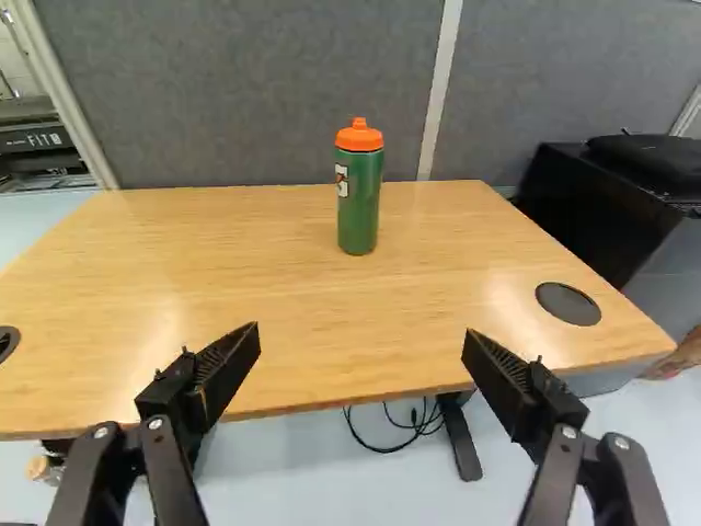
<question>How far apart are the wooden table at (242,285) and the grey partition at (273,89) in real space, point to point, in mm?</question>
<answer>486 mm</answer>
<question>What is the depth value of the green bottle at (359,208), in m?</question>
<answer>0.421 m</answer>
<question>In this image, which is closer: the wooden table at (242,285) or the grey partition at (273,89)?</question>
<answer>The wooden table</answer>
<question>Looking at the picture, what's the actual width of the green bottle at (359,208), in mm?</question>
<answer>71 mm</answer>
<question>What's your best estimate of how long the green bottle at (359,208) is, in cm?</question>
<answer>21.6 cm</answer>
